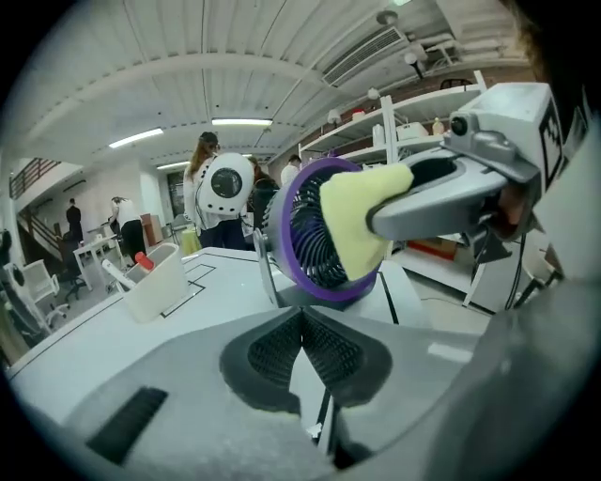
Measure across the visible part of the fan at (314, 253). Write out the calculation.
Actual span ≈ 12.4 cm
Opposite edges: (302, 170), (322, 300)
Span in the image = √((322 - 302)² + (300 - 170)²) = 132 px
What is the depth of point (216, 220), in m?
1.003
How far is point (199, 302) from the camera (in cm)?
20.8
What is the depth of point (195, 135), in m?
2.833
